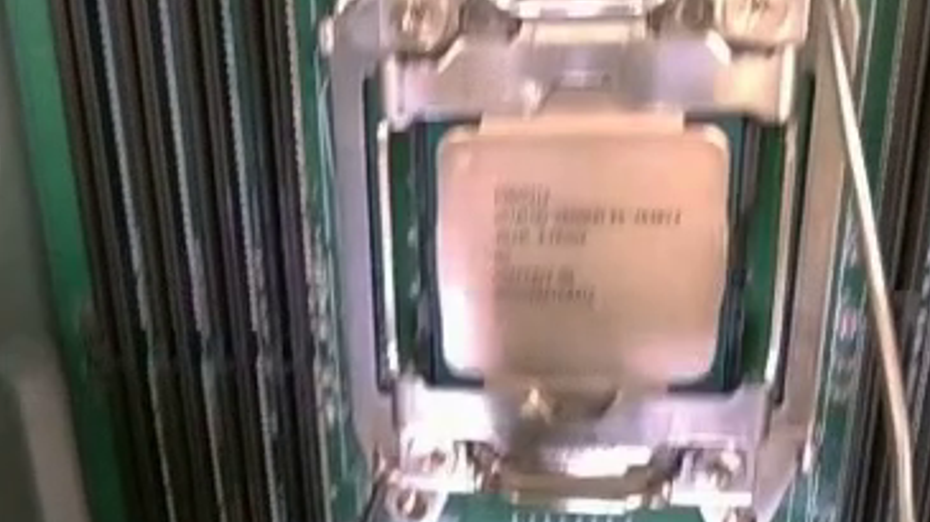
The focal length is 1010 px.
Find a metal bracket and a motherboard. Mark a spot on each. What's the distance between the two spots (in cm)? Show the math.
Metal bracket: pixel (696, 34), depth: about 13.8 cm
Motherboard: pixel (477, 103), depth: about 14.5 cm
Offset in the image plane: about 3.1 cm
Depth offset = 14.5 - 13.8 = 0.7 cm
Total distance = sqrt(offset in the image plane^2 + depth offset^2) = sqrt(3.1^2 + 0.7^2) = 3.2 cm
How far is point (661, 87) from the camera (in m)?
0.140
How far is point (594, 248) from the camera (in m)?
0.149
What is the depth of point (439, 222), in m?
0.152
